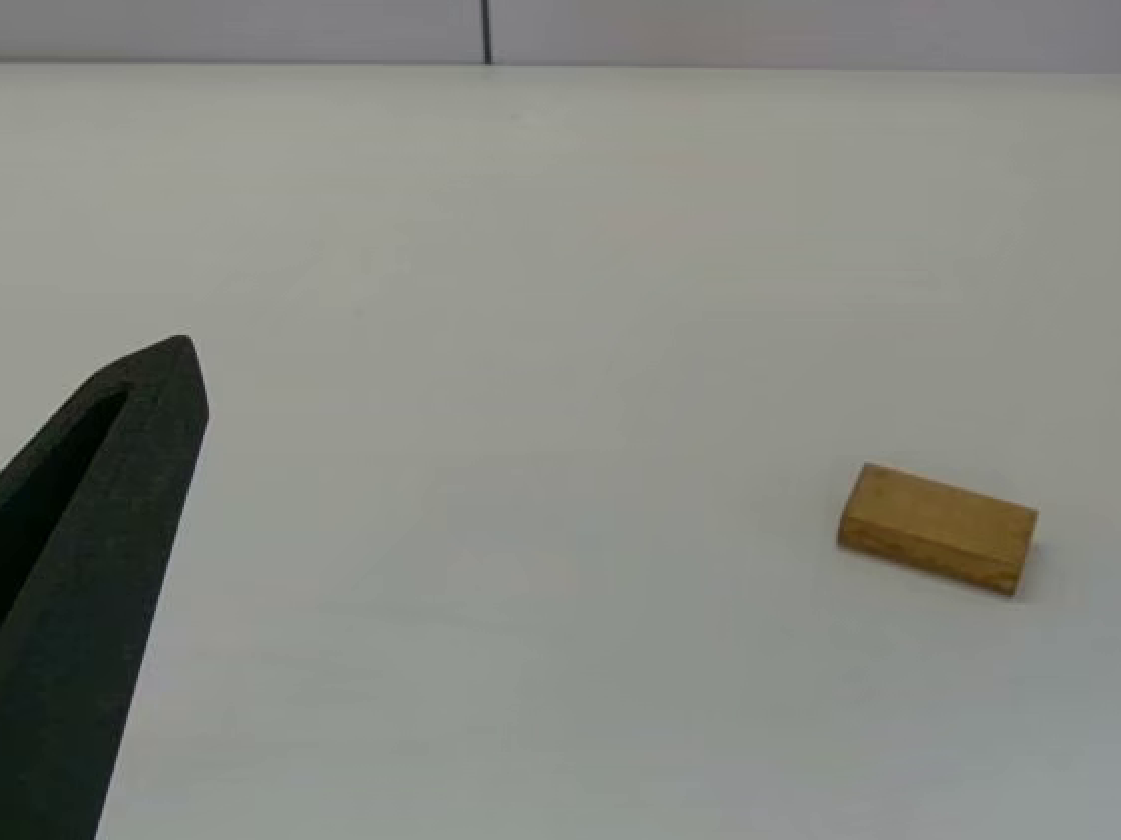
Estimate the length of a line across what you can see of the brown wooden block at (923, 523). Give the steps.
Physical size ≈ 5.8 cm
Opposite edges: (846, 501), (1025, 554)
Size in pixels = √((1025 - 846)² + (554 - 501)²) = 187 px
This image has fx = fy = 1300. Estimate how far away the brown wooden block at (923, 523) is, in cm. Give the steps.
Depth = focal length · physical size / size in pixels = 1300 · 5.8 / 187 = 40.3 cm
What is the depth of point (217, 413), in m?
0.488
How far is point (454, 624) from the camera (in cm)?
40.6
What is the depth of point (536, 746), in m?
0.369
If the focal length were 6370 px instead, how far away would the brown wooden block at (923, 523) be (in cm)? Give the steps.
Depth = focal length · physical size / size in pixels = 6370 · 5.8 / 187 = 197.6 cm
